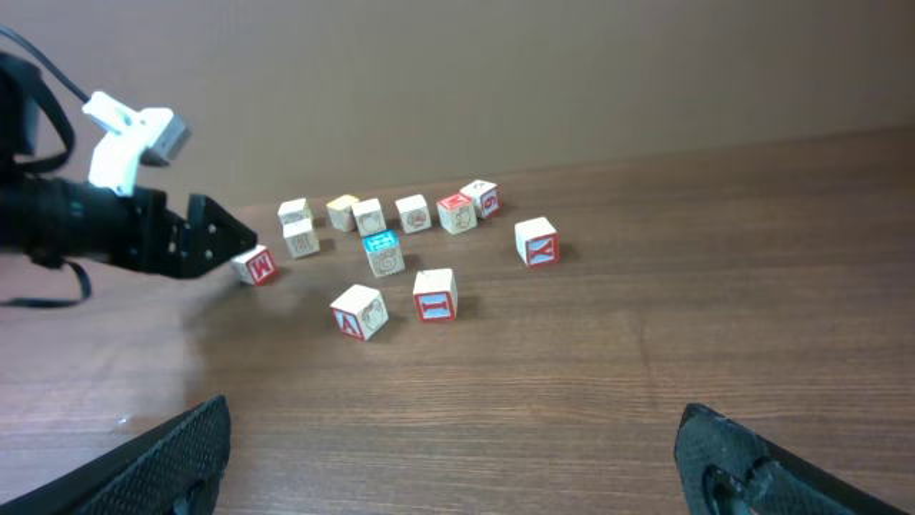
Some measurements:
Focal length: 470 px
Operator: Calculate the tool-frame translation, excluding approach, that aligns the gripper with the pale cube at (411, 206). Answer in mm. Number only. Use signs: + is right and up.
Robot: -48, -87
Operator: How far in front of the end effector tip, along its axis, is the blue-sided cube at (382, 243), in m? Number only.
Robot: 0.327
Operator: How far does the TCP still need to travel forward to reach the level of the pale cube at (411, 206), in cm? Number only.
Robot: 40.2
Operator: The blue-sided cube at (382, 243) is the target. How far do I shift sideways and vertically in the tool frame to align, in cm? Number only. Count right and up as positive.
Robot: -6.8, -9.8
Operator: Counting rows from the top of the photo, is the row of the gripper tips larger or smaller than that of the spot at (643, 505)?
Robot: smaller
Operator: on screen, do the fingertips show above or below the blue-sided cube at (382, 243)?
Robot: below
